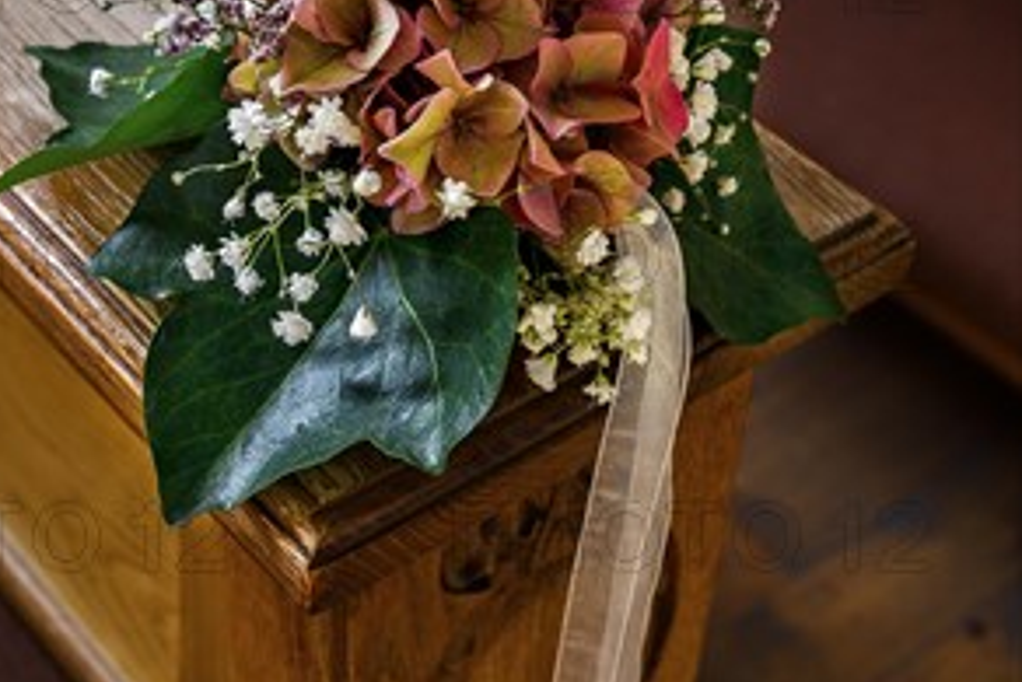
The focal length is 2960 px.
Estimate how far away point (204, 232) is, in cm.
74.5
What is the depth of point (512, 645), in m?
0.843
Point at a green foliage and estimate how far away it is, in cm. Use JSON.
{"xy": [337, 372], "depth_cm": 70.3}
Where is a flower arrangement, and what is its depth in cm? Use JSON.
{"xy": [425, 96], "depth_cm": 70.2}
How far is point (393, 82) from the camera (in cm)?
70.6
